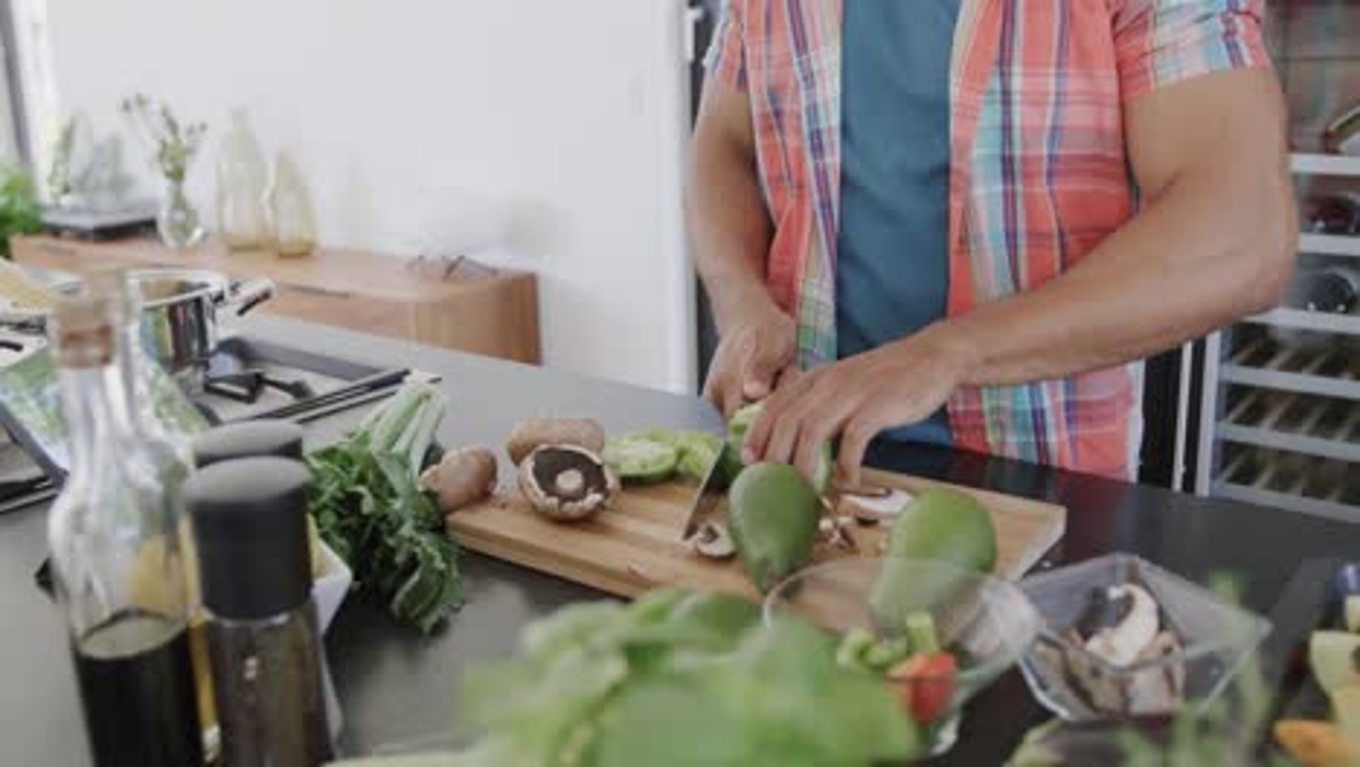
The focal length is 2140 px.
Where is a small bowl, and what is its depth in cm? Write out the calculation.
Pixel: (919, 591)
Opposite edges: (783, 582), (1024, 652)
Span in pixels = sqrt((1024 - 783)^2 + (652 - 582)^2) = 251 px
True span: about 14.2 cm
Distance from the camera = focal length * true span / span in pixels = 2140 * 14.2 / 251 = 121.1 cm
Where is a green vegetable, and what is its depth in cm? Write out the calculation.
Pixel: (390, 509)
Opposite edges: (373, 411), (411, 623)
Span in pixels = sqrt((411 - 373)^2 + (623 - 411)^2) = 215 px
True span: about 14.6 cm
Distance from the camera = focal length * true span / span in pixels = 2140 * 14.6 / 215 = 145.3 cm
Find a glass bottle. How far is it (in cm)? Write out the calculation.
Pixel: (242, 187)
Opposite edges: (239, 111), (245, 248)
Span in pixels = sqrt((245 - 239)^2 + (248 - 111)^2) = 137 px
True span: about 24.9 cm
Distance from the camera = focal length * true span / span in pixels = 2140 * 24.9 / 137 = 388.9 cm
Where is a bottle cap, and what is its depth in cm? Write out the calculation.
Pixel: (251, 536)
Opposite edges: (248, 460), (257, 617)
Span in pixels = sqrt((257 - 248)^2 + (617 - 460)^2) = 157 px
True span: about 8.1 cm
Distance from the camera = focal length * true span / span in pixels = 2140 * 8.1 / 157 = 110.4 cm
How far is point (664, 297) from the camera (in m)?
3.326
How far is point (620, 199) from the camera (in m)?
3.329
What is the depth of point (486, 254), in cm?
353.8
